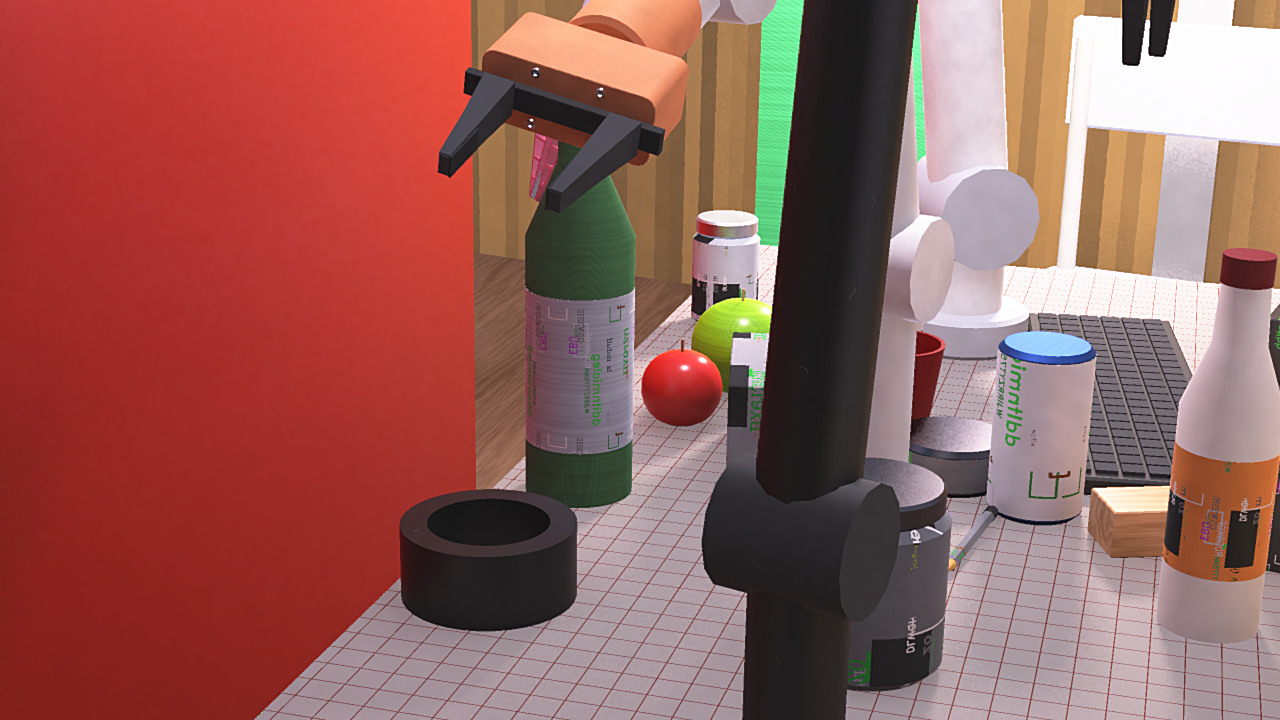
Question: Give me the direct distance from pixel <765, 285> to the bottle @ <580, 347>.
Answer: 0.64 metres.

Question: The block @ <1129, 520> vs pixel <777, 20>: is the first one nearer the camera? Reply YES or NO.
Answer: YES.

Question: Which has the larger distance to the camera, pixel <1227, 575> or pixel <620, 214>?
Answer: Pixel <620, 214>.

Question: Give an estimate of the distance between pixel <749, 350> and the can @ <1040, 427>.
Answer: 0.23 metres.

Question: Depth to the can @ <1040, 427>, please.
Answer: 1.25 metres.

